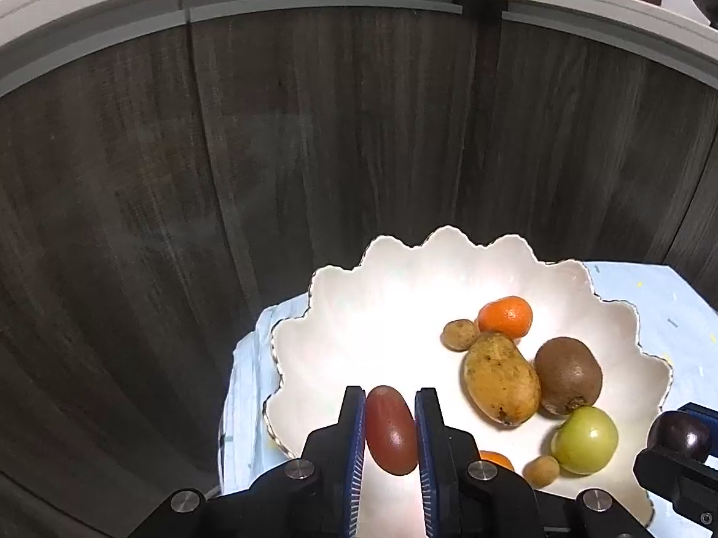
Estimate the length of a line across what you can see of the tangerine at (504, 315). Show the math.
Actual size ≈ 4.4 cm
Opposite edges: (481, 308), (532, 323)
Size in pixels = √((532 - 481)² + (323 - 308)²) = 53 px
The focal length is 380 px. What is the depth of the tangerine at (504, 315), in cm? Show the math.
Depth = focal length · actual size / size in pixels = 380 · 4.4 / 53 = 31.5 cm
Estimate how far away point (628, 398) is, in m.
0.245
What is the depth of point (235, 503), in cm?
7.4
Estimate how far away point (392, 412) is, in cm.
11.7
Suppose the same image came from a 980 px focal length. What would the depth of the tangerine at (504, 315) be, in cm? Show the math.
Depth = focal length · actual size / size in pixels = 980 · 4.4 / 53 = 81.4 cm
